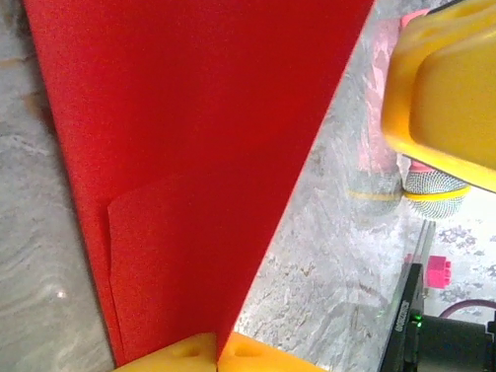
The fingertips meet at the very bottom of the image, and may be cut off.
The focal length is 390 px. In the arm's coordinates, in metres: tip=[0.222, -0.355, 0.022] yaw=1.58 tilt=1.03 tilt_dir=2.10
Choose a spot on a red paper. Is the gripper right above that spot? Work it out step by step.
Red paper: at (190, 82)
Spot straight below the gripper: (182, 346)
Offset right in the image ~ -0.010 m, ignoring height (the point only appears right of the landing spot because of the viewpoint)
Offset up in the image ~ 0.062 m
Image right, in the arm's axes = (cos(yaw), sin(yaw)) = (cos(1.58), sin(1.58)) = (-0.009, 1.000)
Image up, in the arm's axes = (-sin(yaw), cos(yaw)) = (-1.000, -0.009)
Move = offset right * image right + offset up * image up = -0.010 * (-0.009, 1.000) + 0.062 * (-1.000, -0.009) = (-0.062, -0.011) m
Goal = tip + move = (0.222, -0.355) + (-0.062, -0.011) = (0.160, -0.366) m
Distance to move = sqrt((-0.062)**2 + (-0.011)**2) = 0.063 m
Lined up (within 0.02 m)? 0.063 >= 0.02, so no
